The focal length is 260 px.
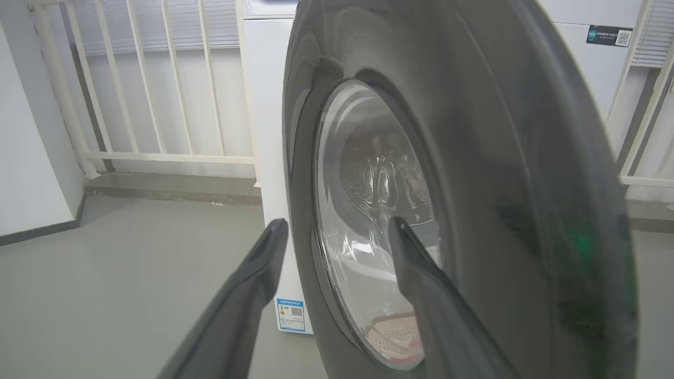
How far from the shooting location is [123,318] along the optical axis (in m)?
0.714

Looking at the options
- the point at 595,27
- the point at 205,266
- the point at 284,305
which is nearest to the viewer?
the point at 595,27

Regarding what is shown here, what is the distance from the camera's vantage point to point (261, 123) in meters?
0.447

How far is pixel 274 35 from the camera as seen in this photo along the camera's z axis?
0.402 meters

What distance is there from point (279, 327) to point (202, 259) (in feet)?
1.510

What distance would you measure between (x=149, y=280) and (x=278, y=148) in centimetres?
77.4

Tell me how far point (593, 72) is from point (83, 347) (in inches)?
48.17

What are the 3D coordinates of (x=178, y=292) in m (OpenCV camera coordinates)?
(-0.510, 0.345, 0.809)

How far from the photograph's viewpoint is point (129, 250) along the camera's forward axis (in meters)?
1.006

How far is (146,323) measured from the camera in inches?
27.59

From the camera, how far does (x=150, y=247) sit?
1.028m

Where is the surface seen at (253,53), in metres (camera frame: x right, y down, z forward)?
(-0.137, -0.214, 0.411)

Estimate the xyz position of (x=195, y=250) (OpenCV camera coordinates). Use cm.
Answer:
(-55.6, 25.8, 99.9)

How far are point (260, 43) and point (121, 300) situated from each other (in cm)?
88.5

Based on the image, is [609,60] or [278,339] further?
[278,339]

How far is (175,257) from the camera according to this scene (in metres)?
0.971

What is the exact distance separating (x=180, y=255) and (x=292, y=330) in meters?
0.595

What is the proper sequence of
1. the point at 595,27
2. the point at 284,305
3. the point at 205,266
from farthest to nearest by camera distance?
the point at 205,266 → the point at 284,305 → the point at 595,27

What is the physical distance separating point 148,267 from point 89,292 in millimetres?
176

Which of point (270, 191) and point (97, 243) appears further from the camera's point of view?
point (97, 243)

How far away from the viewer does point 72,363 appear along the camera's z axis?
1.901ft

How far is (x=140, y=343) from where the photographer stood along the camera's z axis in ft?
2.109

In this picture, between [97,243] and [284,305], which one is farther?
[97,243]
